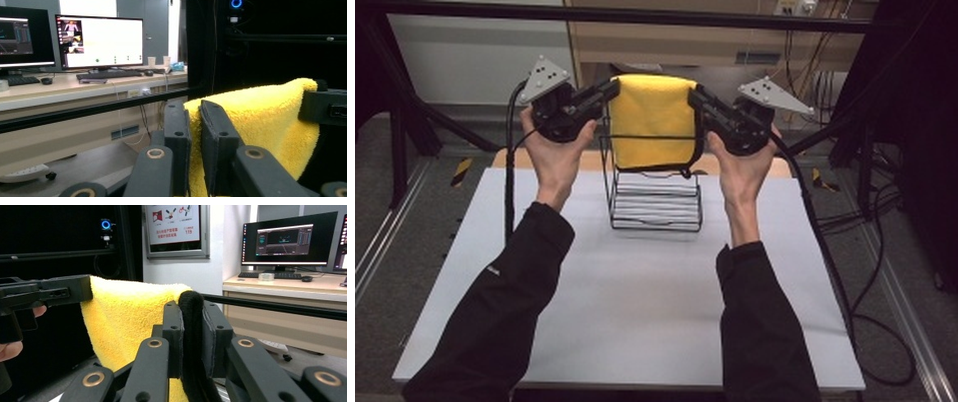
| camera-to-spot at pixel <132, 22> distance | 169 cm |
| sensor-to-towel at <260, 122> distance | 15 cm |
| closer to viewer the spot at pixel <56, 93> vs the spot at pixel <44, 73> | The spot at pixel <56, 93> |
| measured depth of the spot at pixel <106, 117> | 144 cm |
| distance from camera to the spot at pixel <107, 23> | 160 cm |
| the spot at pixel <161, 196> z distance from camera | 5 cm |
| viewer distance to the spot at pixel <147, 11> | 517 cm |
